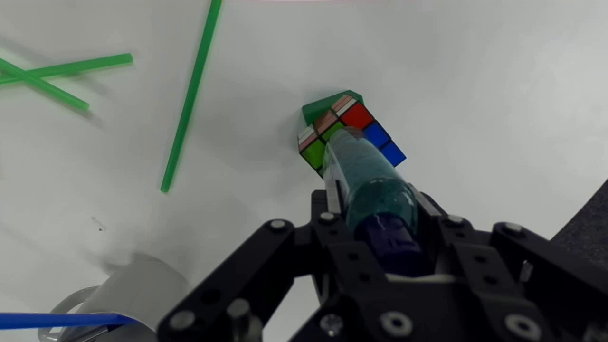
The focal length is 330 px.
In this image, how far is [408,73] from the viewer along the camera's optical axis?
0.305 m

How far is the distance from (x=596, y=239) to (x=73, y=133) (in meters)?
1.678

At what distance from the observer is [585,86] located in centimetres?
31.3

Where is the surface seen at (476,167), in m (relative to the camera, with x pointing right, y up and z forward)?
(0.184, 0.003, 0.337)

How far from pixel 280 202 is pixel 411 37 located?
0.203 m

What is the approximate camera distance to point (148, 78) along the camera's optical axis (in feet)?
0.987

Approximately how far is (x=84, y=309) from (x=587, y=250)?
64.70 inches

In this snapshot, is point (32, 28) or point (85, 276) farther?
point (85, 276)

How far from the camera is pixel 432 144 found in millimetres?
328

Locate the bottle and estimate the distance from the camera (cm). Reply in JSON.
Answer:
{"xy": [363, 164], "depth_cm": 16.0}

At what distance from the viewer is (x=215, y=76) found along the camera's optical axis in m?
0.302

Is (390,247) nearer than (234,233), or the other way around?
(390,247)

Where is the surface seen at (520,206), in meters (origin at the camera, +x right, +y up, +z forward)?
(0.240, -0.039, 0.353)

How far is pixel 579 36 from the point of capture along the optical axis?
11.74 inches

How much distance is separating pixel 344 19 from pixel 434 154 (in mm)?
159

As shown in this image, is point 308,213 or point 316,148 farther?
point 308,213

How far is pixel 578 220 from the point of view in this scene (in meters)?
1.220

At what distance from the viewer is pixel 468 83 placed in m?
0.309
